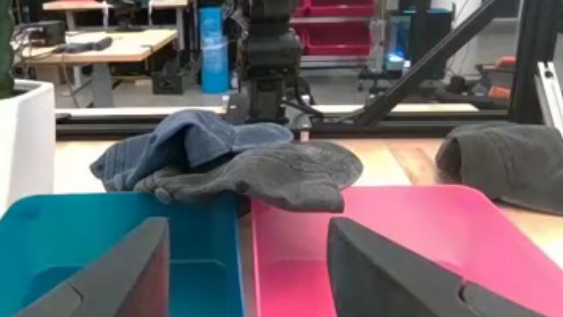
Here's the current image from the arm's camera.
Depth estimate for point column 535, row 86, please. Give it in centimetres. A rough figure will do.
75 cm
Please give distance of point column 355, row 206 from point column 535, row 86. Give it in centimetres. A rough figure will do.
43 cm
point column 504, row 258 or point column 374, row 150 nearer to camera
point column 504, row 258
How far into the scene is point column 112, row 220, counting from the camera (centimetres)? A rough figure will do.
44 cm
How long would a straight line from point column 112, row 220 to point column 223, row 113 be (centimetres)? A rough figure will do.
42 cm
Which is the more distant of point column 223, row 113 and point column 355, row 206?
point column 223, row 113
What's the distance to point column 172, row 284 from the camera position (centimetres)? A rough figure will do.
43 cm
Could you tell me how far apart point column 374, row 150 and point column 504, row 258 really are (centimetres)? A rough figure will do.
35 cm
